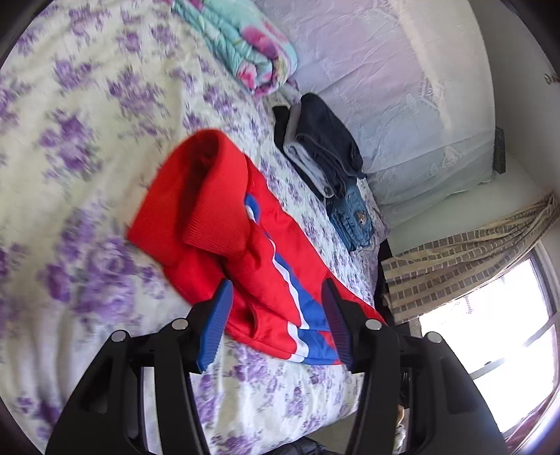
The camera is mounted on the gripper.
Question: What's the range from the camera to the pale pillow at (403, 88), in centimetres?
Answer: approximately 65.3cm

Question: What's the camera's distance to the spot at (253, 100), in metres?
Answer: approximately 0.400m

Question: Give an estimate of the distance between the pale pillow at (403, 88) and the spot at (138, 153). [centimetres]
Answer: approximately 99.7cm

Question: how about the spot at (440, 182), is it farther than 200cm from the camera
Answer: no

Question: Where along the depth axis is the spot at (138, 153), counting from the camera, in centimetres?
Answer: approximately 13.4cm

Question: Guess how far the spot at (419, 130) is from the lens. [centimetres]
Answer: approximately 76.6cm

